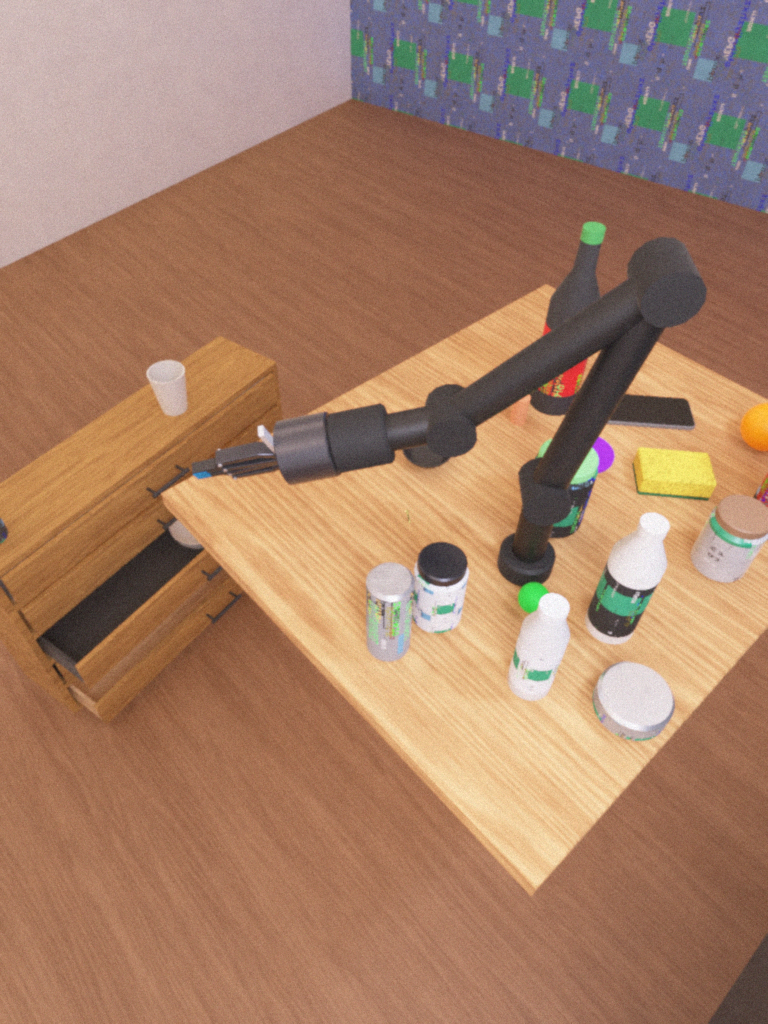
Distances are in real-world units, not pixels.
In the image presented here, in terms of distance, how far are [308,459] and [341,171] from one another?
3.601m

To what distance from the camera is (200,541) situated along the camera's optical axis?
1010mm

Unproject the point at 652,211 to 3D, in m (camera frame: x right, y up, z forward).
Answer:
(1.365, 1.528, 3.655)

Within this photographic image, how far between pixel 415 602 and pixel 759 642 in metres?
1.497

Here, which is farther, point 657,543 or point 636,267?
point 657,543

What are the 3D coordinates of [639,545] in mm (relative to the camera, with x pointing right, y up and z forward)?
(275, -36, 774)

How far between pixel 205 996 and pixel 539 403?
129.6 cm

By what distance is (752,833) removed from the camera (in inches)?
64.11

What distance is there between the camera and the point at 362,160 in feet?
13.142

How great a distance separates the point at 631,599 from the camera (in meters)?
0.815

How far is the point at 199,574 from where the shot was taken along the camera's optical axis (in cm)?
174.2

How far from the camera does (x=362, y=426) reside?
30.64 inches

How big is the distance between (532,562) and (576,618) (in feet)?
0.291

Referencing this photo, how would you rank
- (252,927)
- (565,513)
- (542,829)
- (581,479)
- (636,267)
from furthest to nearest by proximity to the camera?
(252,927) → (581,479) → (565,513) → (542,829) → (636,267)

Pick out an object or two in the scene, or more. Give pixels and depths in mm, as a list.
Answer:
- can [389, 610]: 779 mm
- sponge [673, 474]: 1035 mm

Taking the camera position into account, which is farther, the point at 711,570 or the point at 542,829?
the point at 711,570

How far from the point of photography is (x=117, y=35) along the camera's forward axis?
3.162 m

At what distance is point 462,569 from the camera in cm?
81.8
